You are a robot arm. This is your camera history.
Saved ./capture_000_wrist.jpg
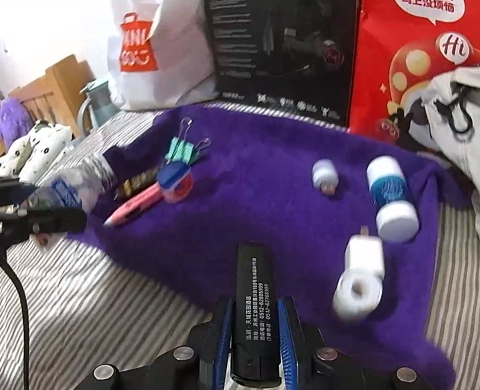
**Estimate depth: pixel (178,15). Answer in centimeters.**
30cm

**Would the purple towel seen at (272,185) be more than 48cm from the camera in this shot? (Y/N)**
N

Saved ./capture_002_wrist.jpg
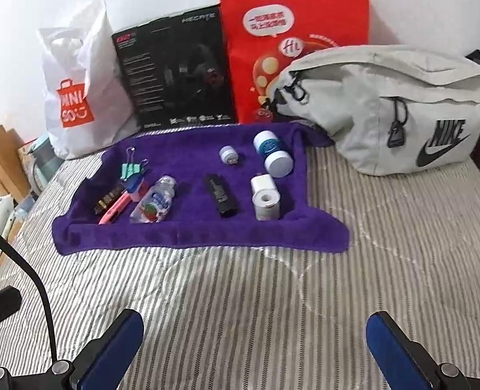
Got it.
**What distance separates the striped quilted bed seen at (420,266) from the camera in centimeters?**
24cm

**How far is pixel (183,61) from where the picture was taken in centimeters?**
42cm

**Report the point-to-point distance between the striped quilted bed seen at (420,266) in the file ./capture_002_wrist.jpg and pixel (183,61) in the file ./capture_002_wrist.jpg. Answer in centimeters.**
48cm

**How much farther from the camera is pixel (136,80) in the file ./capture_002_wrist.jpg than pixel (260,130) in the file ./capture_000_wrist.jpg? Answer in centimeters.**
15cm

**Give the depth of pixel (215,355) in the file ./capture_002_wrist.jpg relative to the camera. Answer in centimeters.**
21cm

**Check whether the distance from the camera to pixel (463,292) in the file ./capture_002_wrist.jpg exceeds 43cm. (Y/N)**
N

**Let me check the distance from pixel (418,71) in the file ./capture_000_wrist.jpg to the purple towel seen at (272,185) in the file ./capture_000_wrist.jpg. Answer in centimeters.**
20cm

